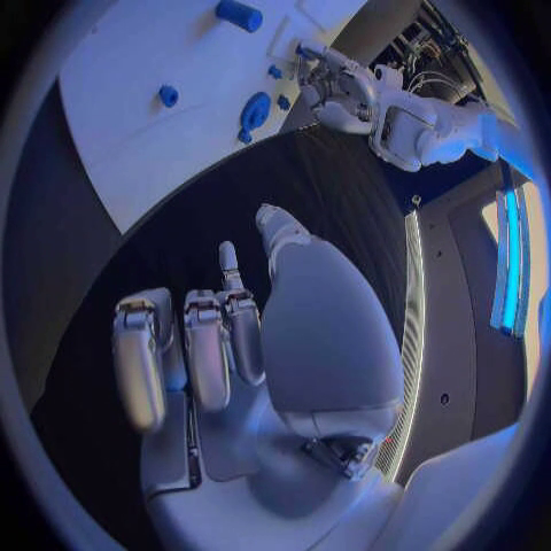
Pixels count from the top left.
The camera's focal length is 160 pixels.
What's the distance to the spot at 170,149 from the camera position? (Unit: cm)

14.0 centimetres

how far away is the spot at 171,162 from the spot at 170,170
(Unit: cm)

1.2 centimetres

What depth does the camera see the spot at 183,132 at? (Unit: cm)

13.7 centimetres

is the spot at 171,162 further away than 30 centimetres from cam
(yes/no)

no

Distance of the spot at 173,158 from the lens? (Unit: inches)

6.2 inches

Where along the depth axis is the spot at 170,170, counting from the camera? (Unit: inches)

6.6 inches

